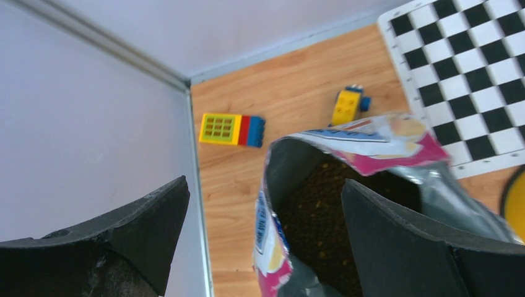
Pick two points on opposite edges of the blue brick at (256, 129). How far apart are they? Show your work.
True size ≈ 6.0 cm
Opposite edges: (254, 146), (258, 117)
Size in the image = √((258 − 254)² + (146 − 117)²) = 29 px
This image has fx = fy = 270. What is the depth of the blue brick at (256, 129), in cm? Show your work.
Depth = focal length × true size ÷ size in the image = 270 × 6.0 ÷ 29 = 55.9 cm
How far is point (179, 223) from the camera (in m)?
0.132
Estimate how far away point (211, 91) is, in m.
0.640
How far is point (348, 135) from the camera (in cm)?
23.7
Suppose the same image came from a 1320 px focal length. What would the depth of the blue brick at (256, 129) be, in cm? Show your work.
Depth = focal length × true size ÷ size in the image = 1320 × 6.0 ÷ 29 = 273.1 cm
